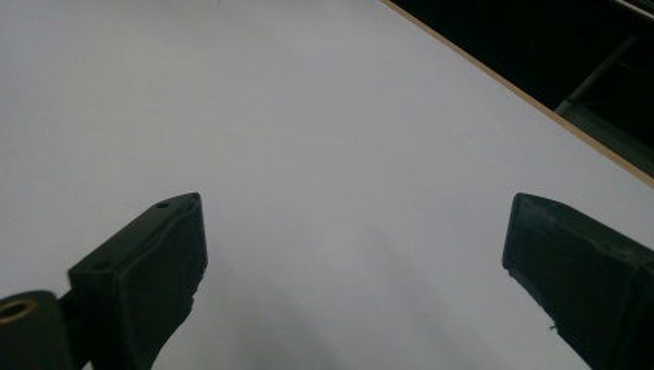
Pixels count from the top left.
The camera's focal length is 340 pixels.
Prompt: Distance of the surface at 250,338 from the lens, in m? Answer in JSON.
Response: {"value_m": 0.122}

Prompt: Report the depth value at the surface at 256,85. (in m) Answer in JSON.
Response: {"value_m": 0.233}

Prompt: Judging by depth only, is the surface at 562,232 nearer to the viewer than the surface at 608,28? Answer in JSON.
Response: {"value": true}

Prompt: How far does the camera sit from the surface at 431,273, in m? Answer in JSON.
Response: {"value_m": 0.169}

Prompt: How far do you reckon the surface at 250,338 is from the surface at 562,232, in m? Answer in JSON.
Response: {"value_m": 0.104}

